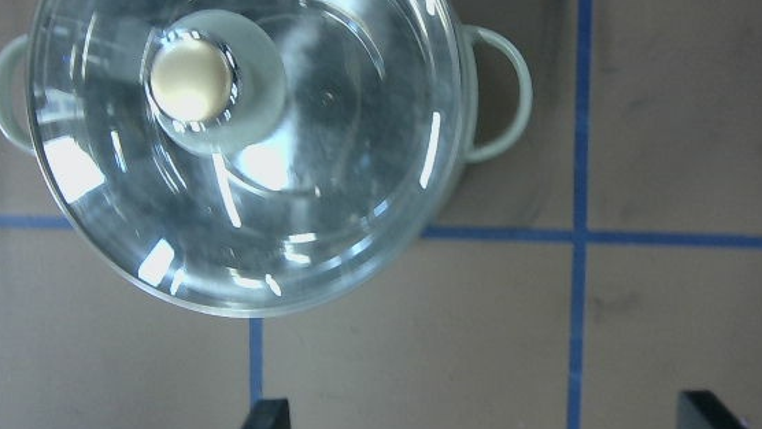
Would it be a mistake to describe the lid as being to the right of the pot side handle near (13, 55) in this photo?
no
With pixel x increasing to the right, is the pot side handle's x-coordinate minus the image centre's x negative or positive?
negative
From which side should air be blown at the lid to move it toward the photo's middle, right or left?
left
